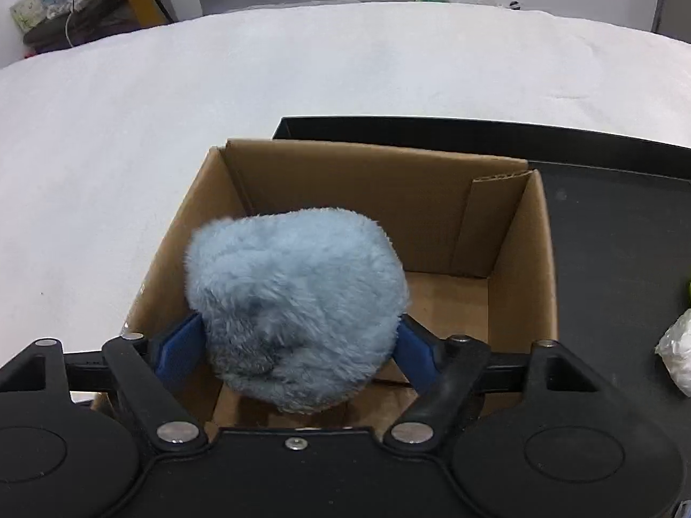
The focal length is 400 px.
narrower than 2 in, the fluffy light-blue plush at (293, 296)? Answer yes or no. No
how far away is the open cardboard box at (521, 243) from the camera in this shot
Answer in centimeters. 15.7 cm or so.
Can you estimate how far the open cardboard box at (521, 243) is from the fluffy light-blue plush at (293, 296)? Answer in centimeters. approx 10.9 cm
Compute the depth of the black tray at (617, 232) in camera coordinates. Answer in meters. 0.215 m or so.
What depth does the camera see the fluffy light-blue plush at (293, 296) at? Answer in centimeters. That's 11.4 cm.
